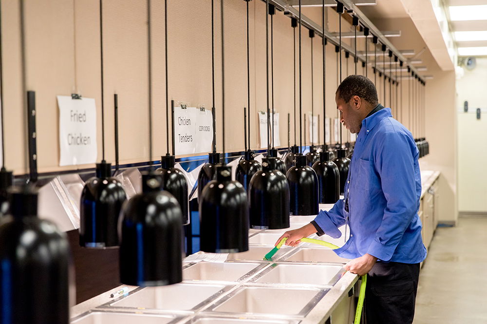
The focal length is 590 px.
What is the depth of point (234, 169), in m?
3.496
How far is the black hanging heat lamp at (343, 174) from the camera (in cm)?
306.8
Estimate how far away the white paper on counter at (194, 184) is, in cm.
298.4
